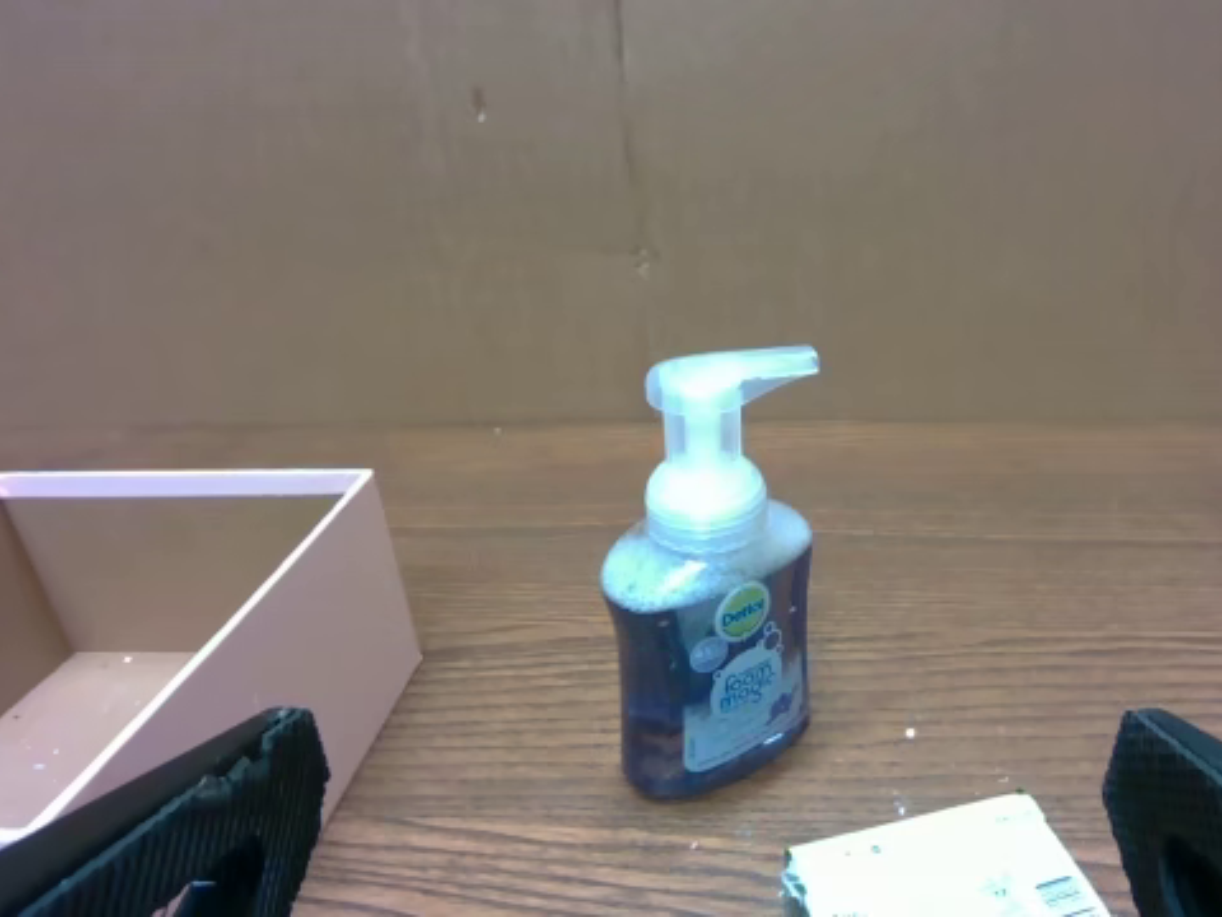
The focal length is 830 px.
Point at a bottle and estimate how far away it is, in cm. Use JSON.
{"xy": [706, 569], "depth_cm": 27.6}
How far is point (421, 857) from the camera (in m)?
0.303
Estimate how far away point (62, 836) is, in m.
0.064
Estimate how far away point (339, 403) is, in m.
0.670
